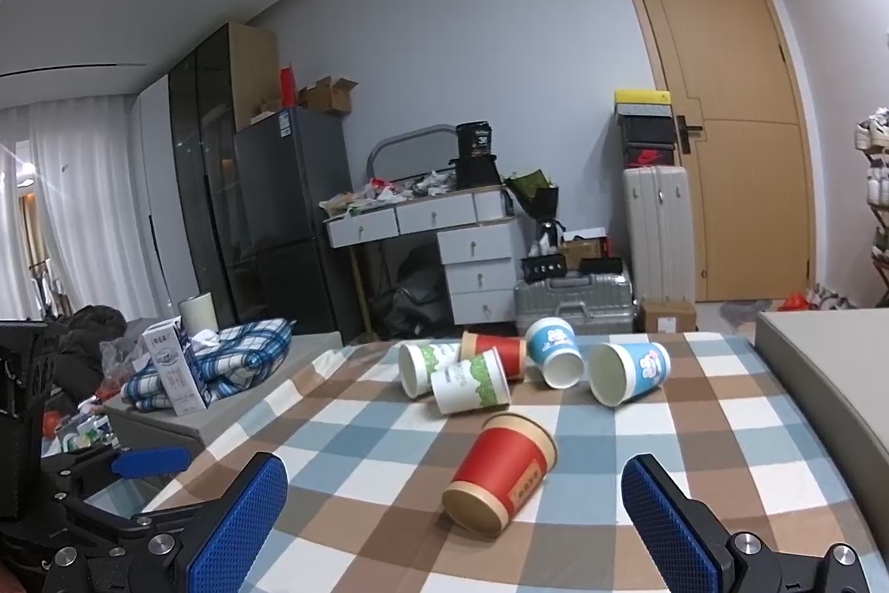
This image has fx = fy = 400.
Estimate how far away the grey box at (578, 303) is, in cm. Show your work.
Physical size ≈ 46.5 cm
Endpoints: (516, 304), (634, 303)
Apparent size = √((634 - 516)² + (304 - 303)²) = 118 px
Distance from the camera = focal length · physical size / apparent size = 400 · 46.5 / 118 = 157.6 cm
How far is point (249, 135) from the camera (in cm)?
188.7
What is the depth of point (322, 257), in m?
2.03
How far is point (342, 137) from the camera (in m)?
2.21
